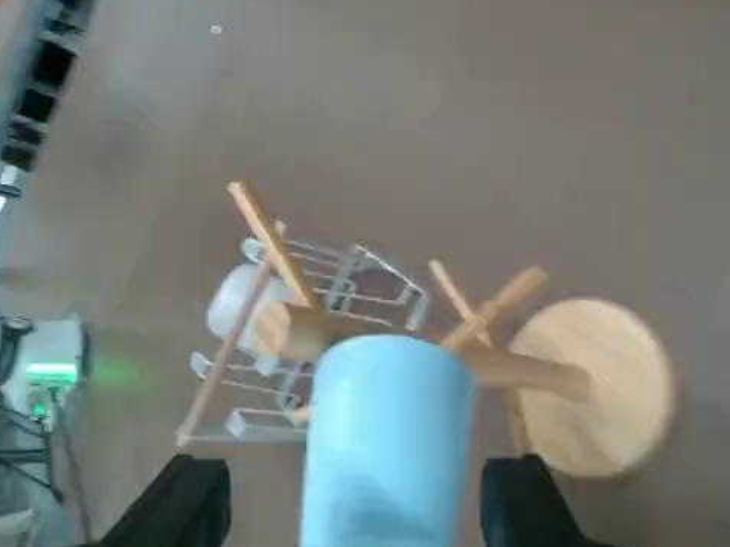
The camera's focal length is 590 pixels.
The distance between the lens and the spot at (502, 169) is 0.59 metres.
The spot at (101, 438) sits 1.08 metres from the camera.
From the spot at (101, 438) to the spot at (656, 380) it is 0.97 metres.
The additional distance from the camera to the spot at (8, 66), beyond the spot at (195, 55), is 0.95 metres.
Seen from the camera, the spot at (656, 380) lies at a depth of 0.44 metres.
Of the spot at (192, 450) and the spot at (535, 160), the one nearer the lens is the spot at (535, 160).
